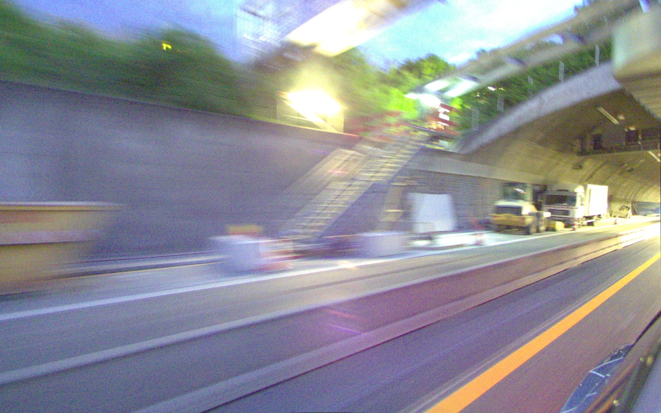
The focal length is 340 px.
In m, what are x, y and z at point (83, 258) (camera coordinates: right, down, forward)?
(-5.49, 1.23, 7.73)

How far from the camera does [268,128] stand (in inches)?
425

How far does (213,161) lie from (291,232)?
340cm

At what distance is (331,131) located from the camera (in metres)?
14.9

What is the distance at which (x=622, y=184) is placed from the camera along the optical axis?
46746 millimetres

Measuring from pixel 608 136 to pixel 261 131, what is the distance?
25.0 m

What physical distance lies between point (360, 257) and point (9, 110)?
8.48 metres

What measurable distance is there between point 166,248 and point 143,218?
0.95m

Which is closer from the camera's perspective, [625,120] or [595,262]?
[595,262]

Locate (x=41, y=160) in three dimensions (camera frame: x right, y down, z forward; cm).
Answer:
(-631, -89, 757)

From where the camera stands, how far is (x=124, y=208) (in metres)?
8.57

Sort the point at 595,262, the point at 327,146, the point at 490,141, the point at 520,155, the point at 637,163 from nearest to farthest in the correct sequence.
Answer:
the point at 595,262 < the point at 327,146 < the point at 490,141 < the point at 520,155 < the point at 637,163

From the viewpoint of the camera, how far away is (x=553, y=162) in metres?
26.7

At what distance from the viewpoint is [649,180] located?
57576 millimetres

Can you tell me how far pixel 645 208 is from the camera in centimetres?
5997

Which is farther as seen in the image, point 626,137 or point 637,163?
point 637,163

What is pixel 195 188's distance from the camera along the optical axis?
975 centimetres

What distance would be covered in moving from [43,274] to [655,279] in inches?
476

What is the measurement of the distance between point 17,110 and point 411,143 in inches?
453

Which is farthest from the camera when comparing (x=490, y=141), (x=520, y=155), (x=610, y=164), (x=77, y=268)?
(x=610, y=164)

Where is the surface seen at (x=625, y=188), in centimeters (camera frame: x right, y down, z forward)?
(4349, -196, 4970)

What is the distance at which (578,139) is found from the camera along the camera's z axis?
1001 inches

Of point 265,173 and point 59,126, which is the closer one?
point 59,126
